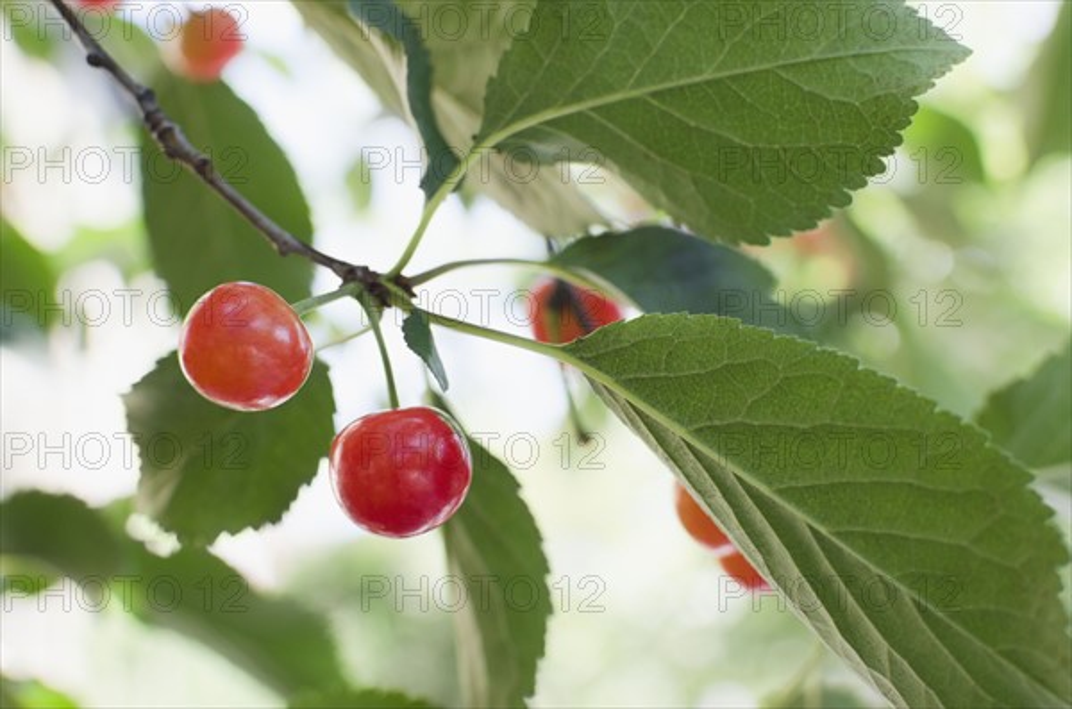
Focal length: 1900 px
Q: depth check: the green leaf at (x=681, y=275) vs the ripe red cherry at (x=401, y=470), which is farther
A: The green leaf.
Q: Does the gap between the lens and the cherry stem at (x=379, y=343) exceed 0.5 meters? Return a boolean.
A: False
